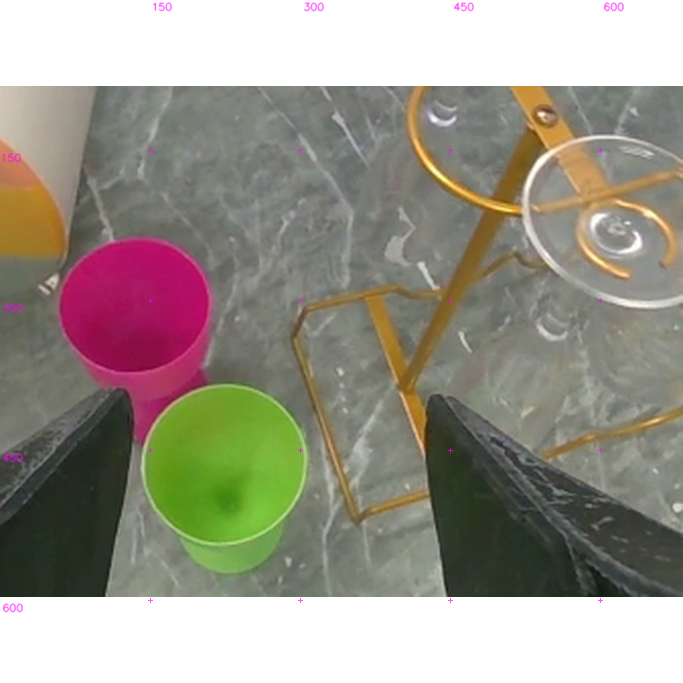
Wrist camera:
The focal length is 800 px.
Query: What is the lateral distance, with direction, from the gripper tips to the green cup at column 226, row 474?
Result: left: 3.9 cm
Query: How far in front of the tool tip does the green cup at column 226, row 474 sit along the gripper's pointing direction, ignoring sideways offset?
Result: 15.9 cm
